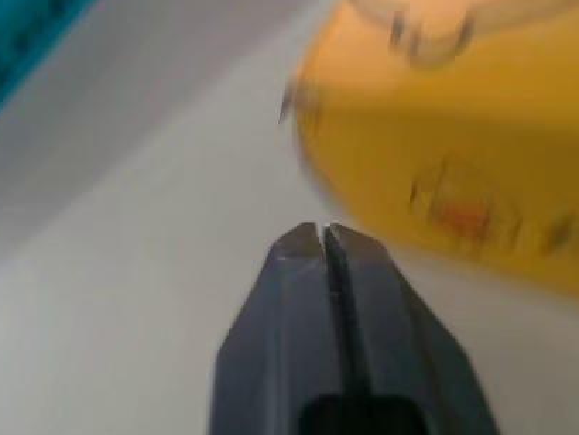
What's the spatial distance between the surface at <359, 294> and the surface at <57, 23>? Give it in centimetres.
36.5 cm.
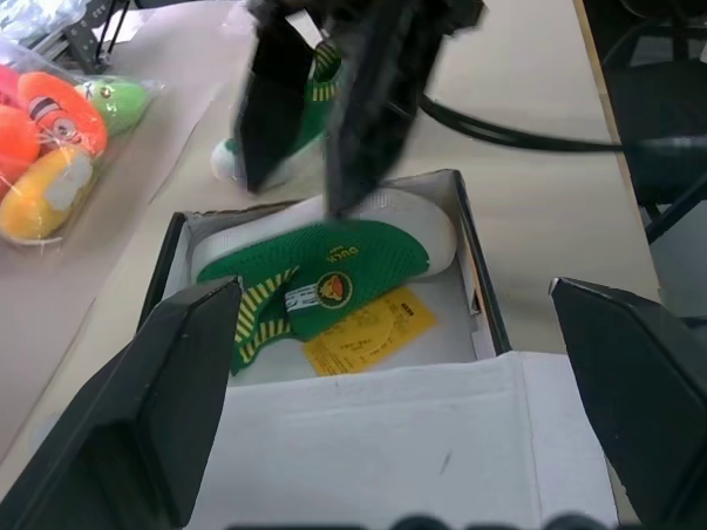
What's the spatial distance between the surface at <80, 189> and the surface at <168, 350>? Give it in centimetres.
39.2 cm.
